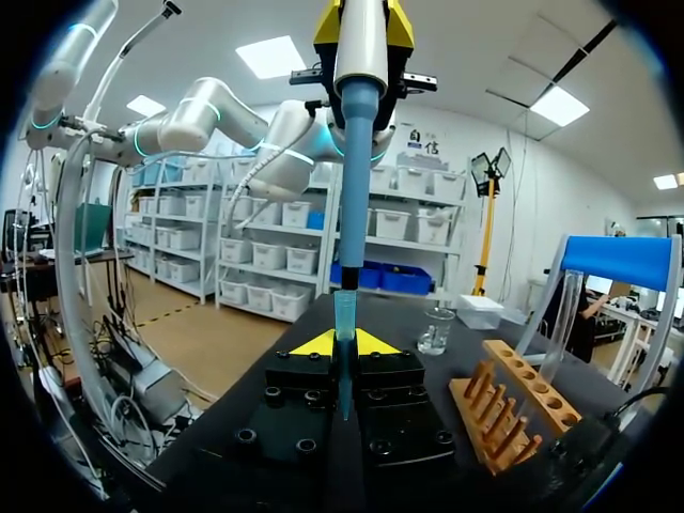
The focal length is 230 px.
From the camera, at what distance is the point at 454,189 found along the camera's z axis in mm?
1766

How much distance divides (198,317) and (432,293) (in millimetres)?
2222

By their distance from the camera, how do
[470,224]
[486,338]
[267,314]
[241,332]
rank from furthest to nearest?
1. [470,224]
2. [267,314]
3. [241,332]
4. [486,338]

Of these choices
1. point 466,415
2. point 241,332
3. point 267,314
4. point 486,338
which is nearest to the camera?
point 466,415

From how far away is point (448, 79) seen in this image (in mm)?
1614

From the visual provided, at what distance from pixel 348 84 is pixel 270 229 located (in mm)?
2033

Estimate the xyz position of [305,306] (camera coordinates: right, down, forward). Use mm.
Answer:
(-400, 546, 2110)

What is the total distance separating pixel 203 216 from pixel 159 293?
45.63 inches

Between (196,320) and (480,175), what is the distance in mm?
3067

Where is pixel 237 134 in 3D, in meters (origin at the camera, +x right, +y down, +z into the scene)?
(-0.292, -0.311, 0.499)

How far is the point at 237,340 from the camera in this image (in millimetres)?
1605

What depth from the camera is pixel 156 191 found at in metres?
2.205

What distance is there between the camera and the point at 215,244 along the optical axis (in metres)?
2.418

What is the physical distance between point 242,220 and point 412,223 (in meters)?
1.589

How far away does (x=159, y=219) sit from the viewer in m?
2.531

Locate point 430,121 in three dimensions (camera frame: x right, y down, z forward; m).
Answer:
(0.987, -1.514, 2.223)

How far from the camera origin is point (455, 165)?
2211mm

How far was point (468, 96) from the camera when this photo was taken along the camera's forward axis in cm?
177.3

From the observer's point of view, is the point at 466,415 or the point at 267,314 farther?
the point at 267,314

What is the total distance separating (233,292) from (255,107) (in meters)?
2.494

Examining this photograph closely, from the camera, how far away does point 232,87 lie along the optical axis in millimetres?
2049

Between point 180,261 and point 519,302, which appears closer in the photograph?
point 519,302
